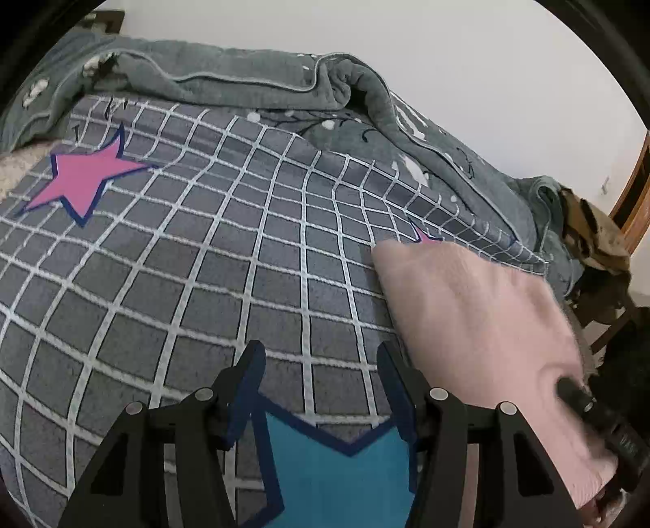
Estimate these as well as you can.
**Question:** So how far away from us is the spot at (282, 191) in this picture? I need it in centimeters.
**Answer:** Roughly 28.7 cm

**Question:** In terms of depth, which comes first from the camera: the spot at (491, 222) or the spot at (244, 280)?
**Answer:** The spot at (244, 280)

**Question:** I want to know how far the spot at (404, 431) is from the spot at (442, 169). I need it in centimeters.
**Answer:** Roughly 45.0 cm

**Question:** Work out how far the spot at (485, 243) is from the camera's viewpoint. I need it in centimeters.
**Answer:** Roughly 41.8 cm

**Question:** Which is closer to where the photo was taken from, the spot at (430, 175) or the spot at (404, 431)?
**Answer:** The spot at (404, 431)

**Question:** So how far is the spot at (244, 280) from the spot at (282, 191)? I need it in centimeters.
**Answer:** Roughly 15.7 cm

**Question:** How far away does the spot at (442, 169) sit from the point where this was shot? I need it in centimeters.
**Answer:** Roughly 38.5 cm

